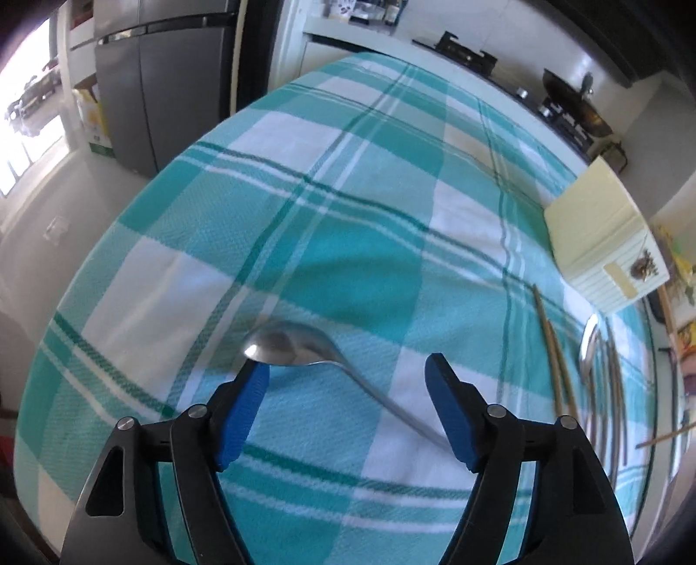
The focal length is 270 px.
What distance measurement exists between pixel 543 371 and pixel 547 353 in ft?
0.06

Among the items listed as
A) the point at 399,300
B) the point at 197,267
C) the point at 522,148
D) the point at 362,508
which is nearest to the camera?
the point at 362,508

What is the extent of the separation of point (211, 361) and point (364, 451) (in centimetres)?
8.6

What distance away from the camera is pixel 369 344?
0.14 meters

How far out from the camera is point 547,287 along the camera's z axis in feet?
0.70

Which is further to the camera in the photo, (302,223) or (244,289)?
(302,223)

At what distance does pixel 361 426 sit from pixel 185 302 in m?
0.11

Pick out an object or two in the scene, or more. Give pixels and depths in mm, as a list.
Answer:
- metal spoon (289,343): 115 mm
- teal checked cloth (348,217): 177 mm

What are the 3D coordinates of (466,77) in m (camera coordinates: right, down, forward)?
(0.274, -0.478, 0.423)

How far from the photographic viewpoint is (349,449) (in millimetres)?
114

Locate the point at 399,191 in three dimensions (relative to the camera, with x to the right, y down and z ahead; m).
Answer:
(0.043, -0.078, 0.204)

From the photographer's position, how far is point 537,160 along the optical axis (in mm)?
398

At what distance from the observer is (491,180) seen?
271 millimetres

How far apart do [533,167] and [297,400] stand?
20.55 inches

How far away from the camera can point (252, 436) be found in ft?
0.34

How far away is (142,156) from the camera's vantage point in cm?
85.3

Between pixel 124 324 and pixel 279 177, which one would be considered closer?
pixel 124 324

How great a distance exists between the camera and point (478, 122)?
14.76 inches
